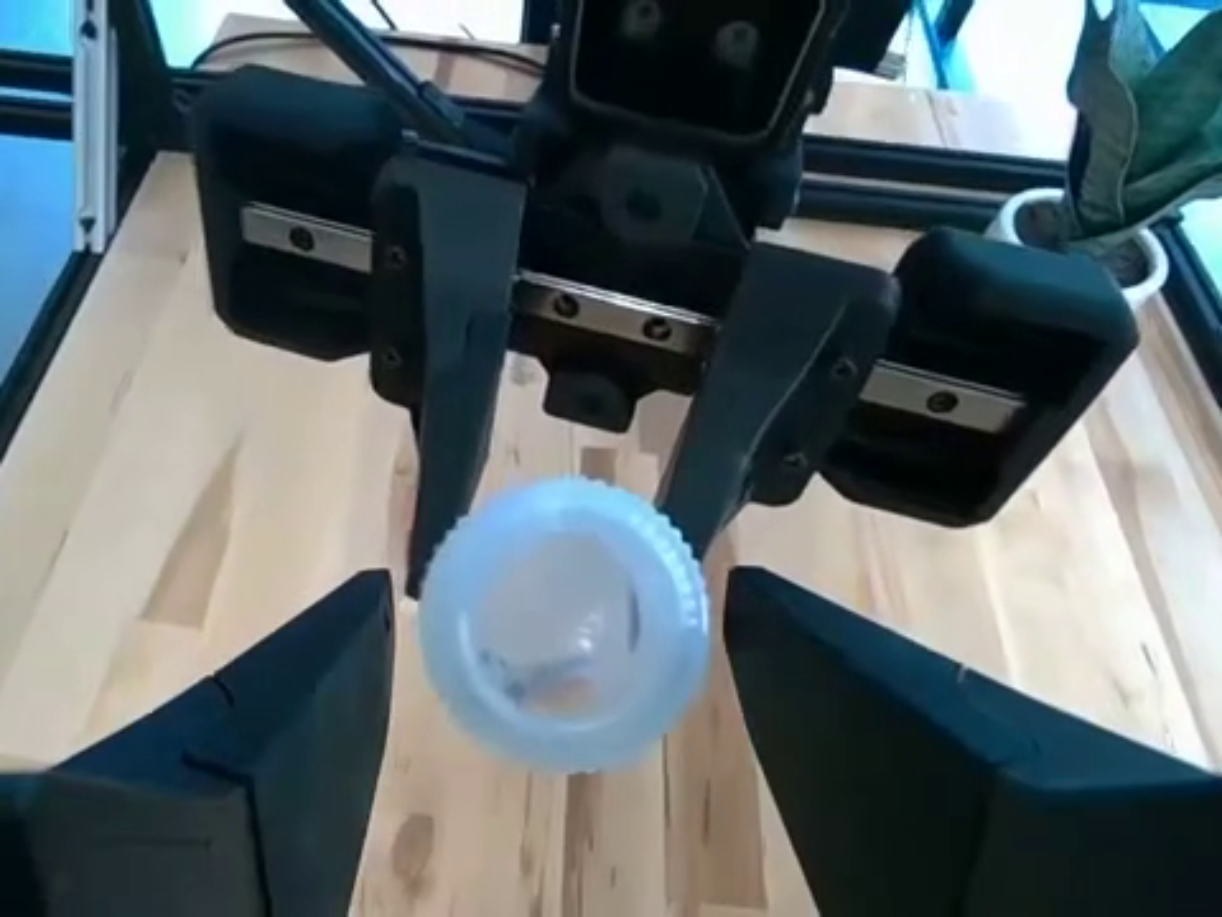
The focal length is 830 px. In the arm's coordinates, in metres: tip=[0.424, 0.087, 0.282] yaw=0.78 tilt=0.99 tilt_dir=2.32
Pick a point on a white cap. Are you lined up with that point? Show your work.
White cap: pixel (566, 607)
Where the gripper would land, going straight down: (575, 601)
Gap right in the picture ≈ -0.003 m
Gap up in the picture ≈ -0.007 m
Picture right, in the arm's axes = (cos(yaw), sin(yaw)) = (cos(0.78), sin(0.78)) = (0.711, 0.703)
Picture up, in the arm's axes = (-sin(yaw), cos(yaw)) = (-0.703, 0.711)
Move = gap right × picture right + gap up × picture up = -0.003 × (0.711, 0.703) + (-0.007) × (-0.703, 0.711) = (0.003, -0.007) m
New position = tip + move = (0.424, 0.087) + (0.003, -0.007) = (0.427, 0.080) m
Distance to move = √(0.003² + (-0.007)²) = 0.008 m
Lined up (within 0.02 m)? 0.008 < 0.02, so yes
